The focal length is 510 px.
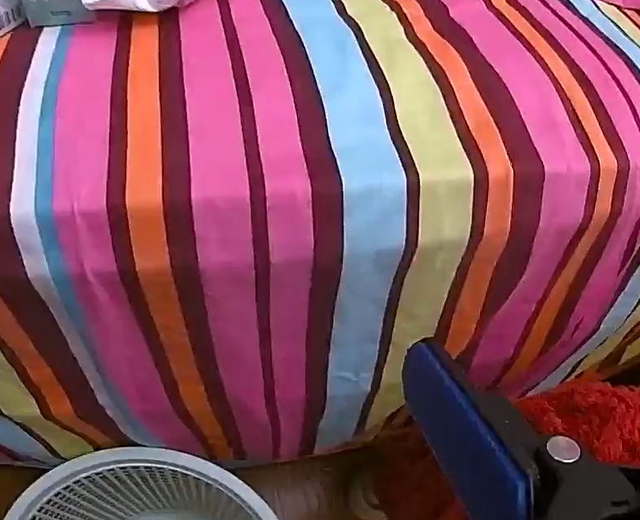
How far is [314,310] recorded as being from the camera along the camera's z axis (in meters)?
0.269

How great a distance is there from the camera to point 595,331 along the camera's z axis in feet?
1.279

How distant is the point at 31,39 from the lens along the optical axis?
9.77 inches

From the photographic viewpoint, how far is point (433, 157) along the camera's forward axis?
241 mm

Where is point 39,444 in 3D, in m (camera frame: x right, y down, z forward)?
(-0.223, 0.162, 0.354)

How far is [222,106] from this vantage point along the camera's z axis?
0.767ft

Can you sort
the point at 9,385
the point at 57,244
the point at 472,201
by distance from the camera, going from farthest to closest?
the point at 9,385 > the point at 472,201 > the point at 57,244

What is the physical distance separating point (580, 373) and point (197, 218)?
43.2cm

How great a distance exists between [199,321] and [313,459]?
423 mm

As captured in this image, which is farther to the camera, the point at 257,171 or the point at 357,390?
the point at 357,390

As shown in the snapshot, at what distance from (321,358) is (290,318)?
0.167ft

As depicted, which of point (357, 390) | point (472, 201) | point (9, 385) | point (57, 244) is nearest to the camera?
point (57, 244)

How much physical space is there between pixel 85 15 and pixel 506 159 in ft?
0.848

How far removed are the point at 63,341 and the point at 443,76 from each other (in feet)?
0.848

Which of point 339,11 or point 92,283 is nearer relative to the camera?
point 92,283

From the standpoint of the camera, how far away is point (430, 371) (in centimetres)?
10.7

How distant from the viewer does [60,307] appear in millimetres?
229

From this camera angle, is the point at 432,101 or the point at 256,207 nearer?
the point at 256,207

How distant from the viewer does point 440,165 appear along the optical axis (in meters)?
0.239

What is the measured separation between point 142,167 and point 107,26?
0.120 metres

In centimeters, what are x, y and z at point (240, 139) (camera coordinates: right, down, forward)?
(-3.6, -5.6, 22.8)

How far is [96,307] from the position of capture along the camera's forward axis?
23.2 cm

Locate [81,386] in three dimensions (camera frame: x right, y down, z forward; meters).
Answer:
(-0.146, 0.084, 0.286)
